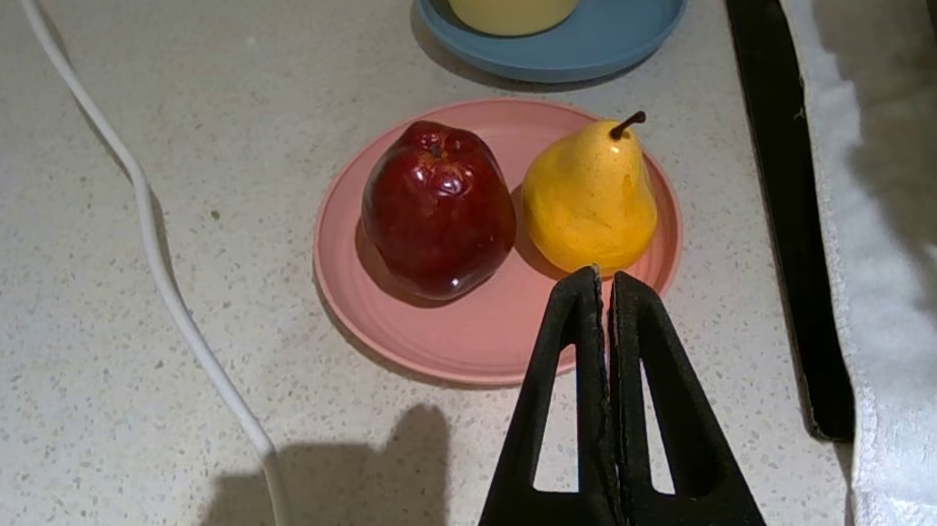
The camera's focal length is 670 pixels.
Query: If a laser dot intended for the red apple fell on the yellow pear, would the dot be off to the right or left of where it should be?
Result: right
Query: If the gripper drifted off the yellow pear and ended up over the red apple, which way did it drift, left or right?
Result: left
